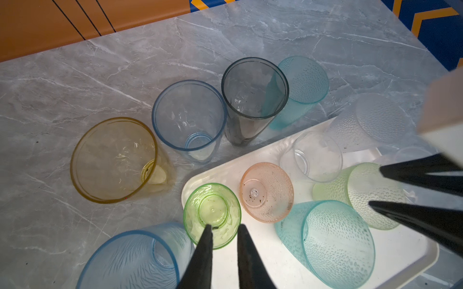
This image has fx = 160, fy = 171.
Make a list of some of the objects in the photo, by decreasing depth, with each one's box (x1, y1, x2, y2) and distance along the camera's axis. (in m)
clear plastic cup: [239, 162, 294, 223], 0.289 m
green plastic cup: [184, 183, 241, 250], 0.278 m
white plastic tray: [182, 119, 439, 289], 0.277 m
blue plastic cup: [270, 56, 329, 130], 0.242 m
clear plastic cup: [326, 94, 407, 152], 0.238 m

